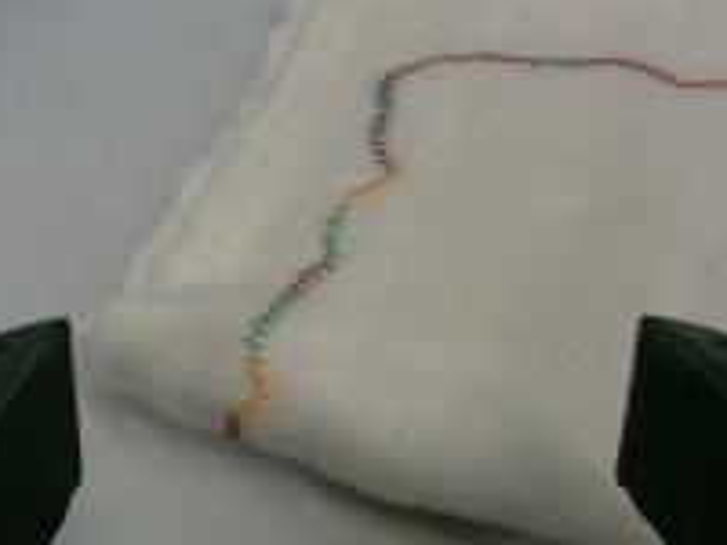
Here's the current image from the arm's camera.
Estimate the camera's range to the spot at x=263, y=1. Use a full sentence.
The depth of the spot at x=263, y=1 is 21.4 cm.
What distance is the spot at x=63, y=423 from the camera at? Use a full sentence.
In this image, the depth of the spot at x=63, y=423 is roughly 8.7 cm.
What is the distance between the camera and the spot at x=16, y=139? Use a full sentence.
The range from the camera to the spot at x=16, y=139 is 18.9 cm.
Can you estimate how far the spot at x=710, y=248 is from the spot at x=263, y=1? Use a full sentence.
The spot at x=710, y=248 lies at a distance from the spot at x=263, y=1 of about 13.0 cm.
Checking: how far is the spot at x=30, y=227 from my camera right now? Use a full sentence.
The spot at x=30, y=227 appears at a camera distance of 17.3 cm.
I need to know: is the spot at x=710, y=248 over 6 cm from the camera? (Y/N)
Y
